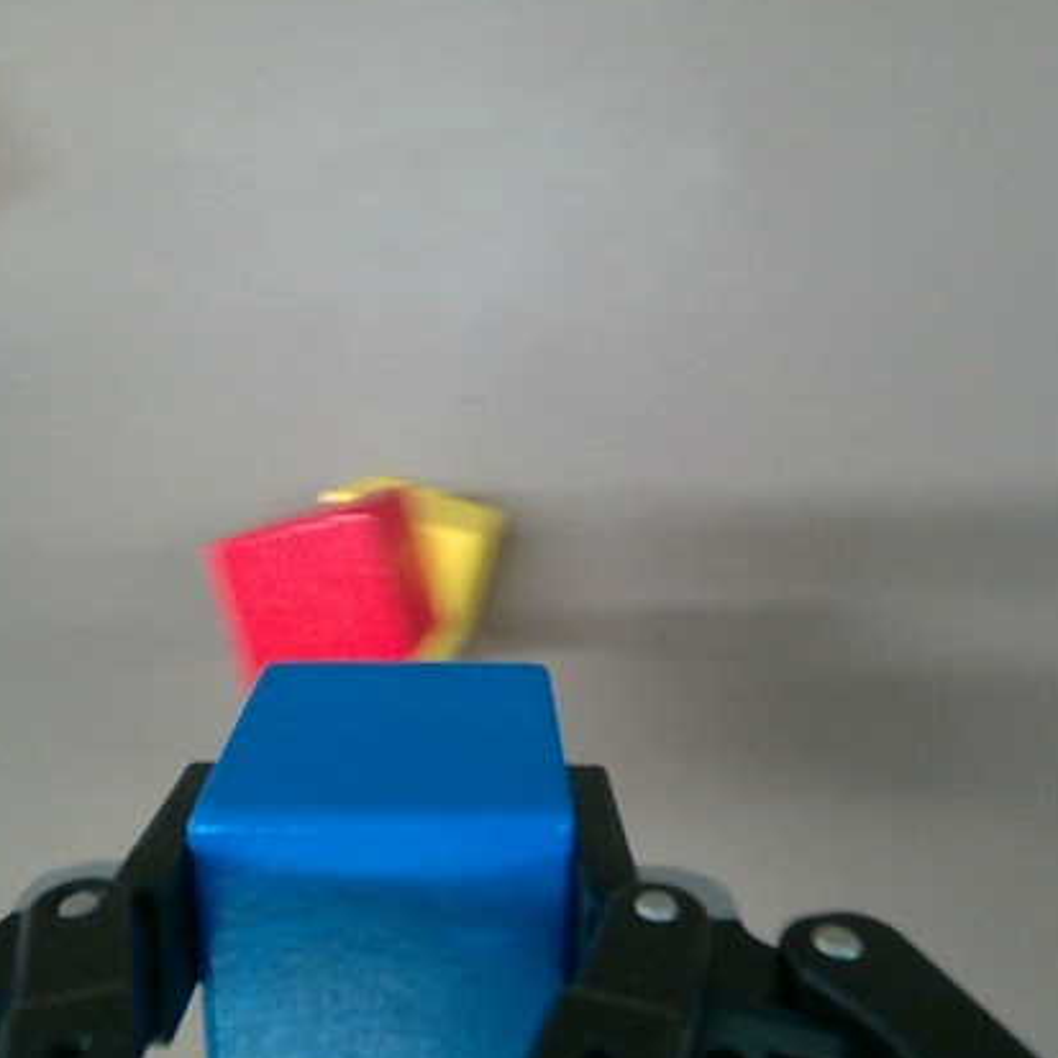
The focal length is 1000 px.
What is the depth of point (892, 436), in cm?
33.4
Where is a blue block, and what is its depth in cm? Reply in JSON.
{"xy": [385, 815], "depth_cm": 12.7}
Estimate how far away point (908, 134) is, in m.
0.322
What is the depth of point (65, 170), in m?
0.381
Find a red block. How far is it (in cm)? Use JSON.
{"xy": [321, 585], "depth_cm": 29.0}
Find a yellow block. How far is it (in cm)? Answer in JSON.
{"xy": [457, 531], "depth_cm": 33.7}
